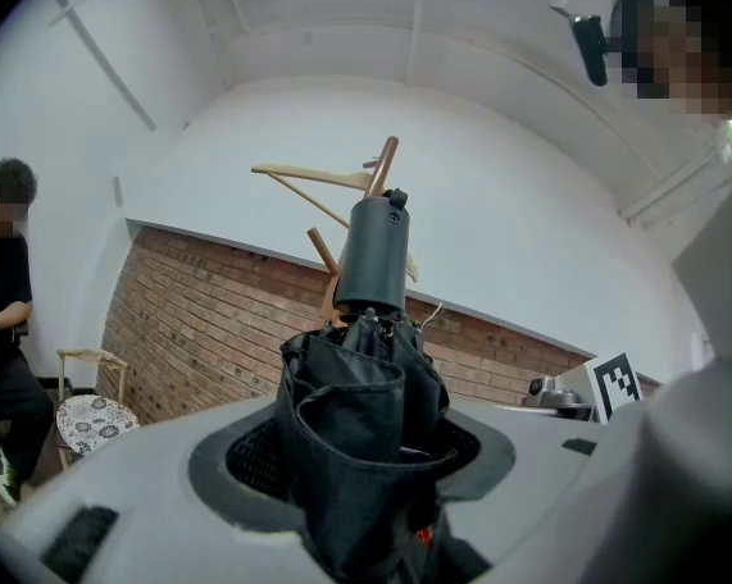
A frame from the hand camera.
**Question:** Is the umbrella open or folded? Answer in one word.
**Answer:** Folded

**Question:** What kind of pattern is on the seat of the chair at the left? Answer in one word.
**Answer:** Floral

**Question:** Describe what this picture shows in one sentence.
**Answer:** A wide-angle view of a room shows a black umbrella up close in front of the camera, with a wooden coat stand and hanger behind it, a white and brick wall, and a person sitting at the left near a chair.

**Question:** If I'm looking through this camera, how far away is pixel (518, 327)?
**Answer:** 0.655 m.

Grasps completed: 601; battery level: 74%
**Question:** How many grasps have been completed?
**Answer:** 601 grasps

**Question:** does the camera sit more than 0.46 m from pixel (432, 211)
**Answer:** Yep.

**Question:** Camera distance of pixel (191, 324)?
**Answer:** 0.728 m.

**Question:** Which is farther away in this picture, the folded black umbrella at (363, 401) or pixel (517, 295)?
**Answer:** Pixel (517, 295).

